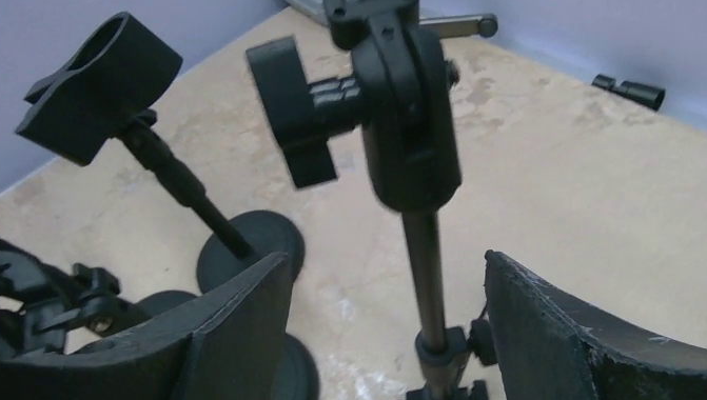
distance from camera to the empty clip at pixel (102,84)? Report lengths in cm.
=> 28.5 centimetres
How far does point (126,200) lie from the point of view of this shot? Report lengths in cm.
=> 57.3 centimetres
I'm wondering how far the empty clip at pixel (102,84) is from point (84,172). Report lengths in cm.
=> 40.6 centimetres
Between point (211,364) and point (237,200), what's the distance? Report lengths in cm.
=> 45.0 centimetres
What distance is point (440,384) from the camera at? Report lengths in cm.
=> 22.1 centimetres
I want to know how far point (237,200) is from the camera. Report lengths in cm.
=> 52.1 centimetres
